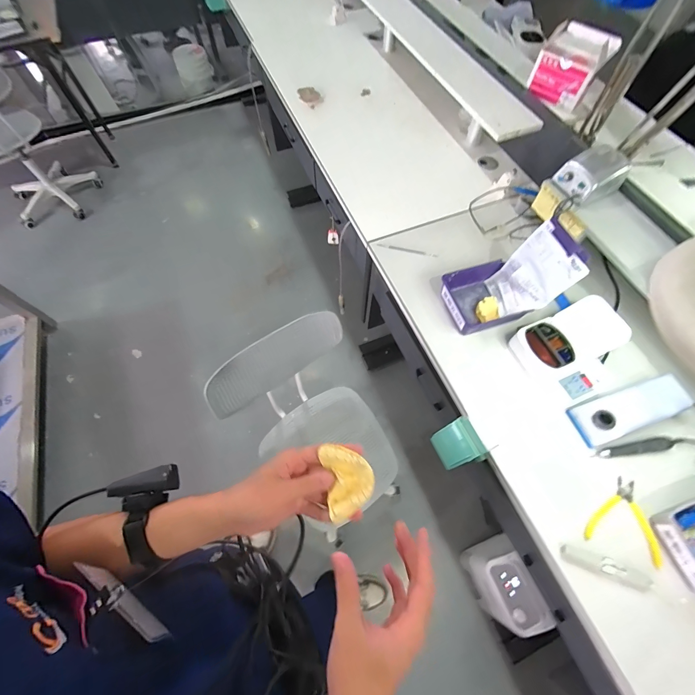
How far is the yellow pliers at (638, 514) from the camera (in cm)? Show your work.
Edges: (583, 530), (663, 562)
Physical size across the line of sight ≈ 16.2 cm
Size in the image = √((663 - 583)² + (562 - 530)²) = 86 px
Focal length ≈ 340 px
Depth = focal length · physical size / size in the image = 340 · 16.2 / 86 = 64.0 cm
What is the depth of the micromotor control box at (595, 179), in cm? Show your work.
Edges: (563, 193), (624, 155)
Physical size across the line of sight ≈ 17.4 cm
Size in the image = √((624 - 563)² + (193 - 155)²) = 72 px
Depth = focal length · physical size / size in the image = 340 · 17.4 / 72 = 82.2 cm
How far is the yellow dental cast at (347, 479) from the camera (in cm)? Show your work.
Edges: (332, 443), (347, 522)
Physical size across the line of sight ≈ 8.4 cm
Size in the image = √((347 - 332)² + (522 - 443)²) = 80 px
Depth = focal length · physical size / size in the image = 340 · 8.4 / 80 = 35.7 cm
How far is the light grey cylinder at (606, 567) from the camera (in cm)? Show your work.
Edges: (560, 549), (652, 585)
Physical size across the line of sight ≈ 17.9 cm
Size in the image = √((652 - 560)² + (585 - 549)²) = 99 px
Depth = focal length · physical size / size in the image = 340 · 17.9 / 99 = 61.5 cm
